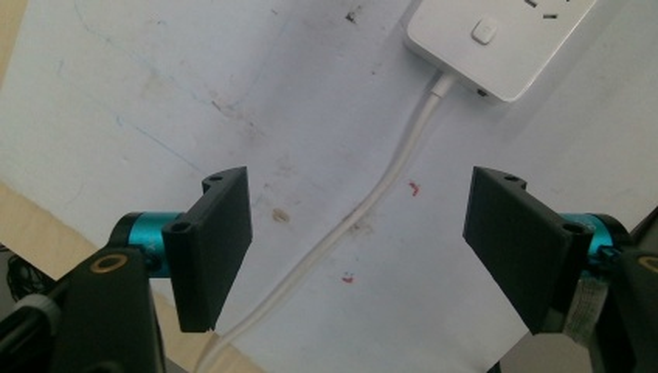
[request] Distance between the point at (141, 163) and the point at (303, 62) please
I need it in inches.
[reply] 6.7
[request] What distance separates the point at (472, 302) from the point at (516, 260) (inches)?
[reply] 8.5
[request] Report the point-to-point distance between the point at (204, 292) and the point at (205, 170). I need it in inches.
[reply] 9.0
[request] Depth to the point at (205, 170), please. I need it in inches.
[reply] 11.4
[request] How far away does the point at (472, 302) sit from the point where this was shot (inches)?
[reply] 10.9
